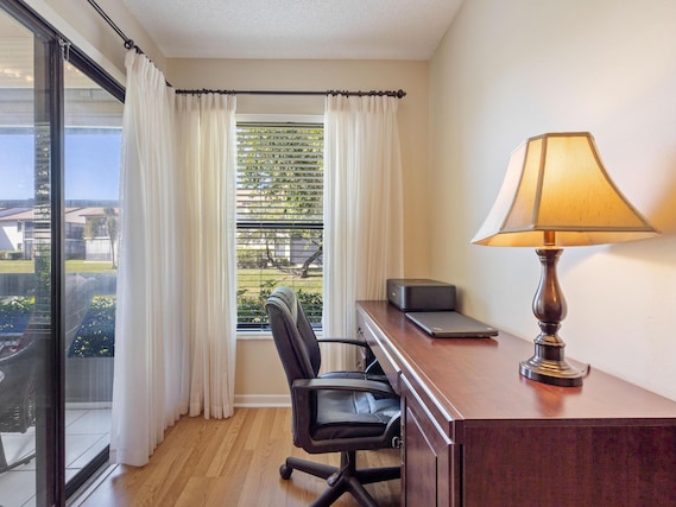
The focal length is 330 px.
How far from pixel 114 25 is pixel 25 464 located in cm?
209

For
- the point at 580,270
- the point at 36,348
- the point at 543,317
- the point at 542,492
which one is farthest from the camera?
the point at 36,348

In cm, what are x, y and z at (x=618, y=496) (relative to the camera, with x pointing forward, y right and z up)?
(72, 57, -50)

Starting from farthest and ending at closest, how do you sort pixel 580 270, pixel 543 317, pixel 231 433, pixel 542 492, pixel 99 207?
pixel 231 433 → pixel 99 207 → pixel 580 270 → pixel 543 317 → pixel 542 492

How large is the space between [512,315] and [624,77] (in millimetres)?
903

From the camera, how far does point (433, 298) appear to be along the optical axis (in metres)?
1.92

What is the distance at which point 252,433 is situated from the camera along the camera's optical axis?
2.15 meters

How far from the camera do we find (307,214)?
8.43ft

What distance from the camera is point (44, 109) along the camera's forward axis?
4.37 feet

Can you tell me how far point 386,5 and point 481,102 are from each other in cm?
83

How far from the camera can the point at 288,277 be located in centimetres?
257

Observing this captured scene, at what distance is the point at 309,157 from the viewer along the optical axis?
8.33 ft

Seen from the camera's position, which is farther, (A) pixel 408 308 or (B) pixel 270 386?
(B) pixel 270 386

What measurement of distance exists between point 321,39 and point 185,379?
2541mm

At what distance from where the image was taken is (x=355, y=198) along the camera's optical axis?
237 cm

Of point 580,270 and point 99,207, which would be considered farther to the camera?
point 99,207

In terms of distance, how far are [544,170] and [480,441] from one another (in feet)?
2.07

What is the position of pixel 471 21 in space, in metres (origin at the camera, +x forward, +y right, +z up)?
(1.89, 0.73, 1.28)

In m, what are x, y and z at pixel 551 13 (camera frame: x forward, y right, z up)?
(1.24, 0.76, 0.86)

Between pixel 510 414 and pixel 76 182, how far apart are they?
6.48 feet

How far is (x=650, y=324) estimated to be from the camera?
88 centimetres

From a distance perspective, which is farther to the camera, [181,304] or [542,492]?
[181,304]

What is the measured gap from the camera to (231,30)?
2.15m
